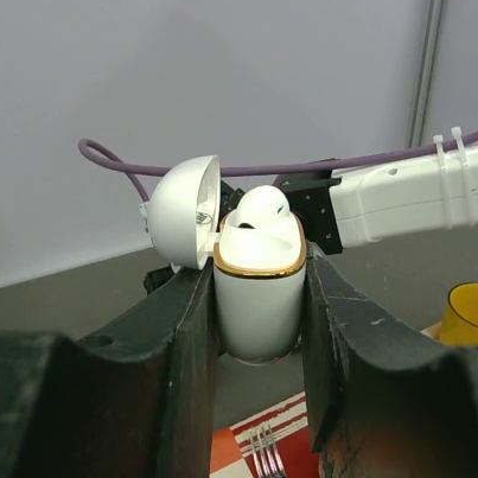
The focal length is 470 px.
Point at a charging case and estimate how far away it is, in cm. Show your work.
Location: (257, 246)
Opposite edges: (179, 163), (298, 334)
Apparent span = √((298 − 179)² + (334 − 163)²) = 208 px
Physical span ≈ 5.3 cm
Distance = focal length × physical span / apparent span = 470 × 5.3 / 208 = 12.0 cm
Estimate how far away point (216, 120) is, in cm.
80.3
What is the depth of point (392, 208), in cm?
34.1
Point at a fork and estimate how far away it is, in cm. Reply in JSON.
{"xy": [266, 453], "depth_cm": 43.1}
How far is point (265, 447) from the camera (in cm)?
43.6
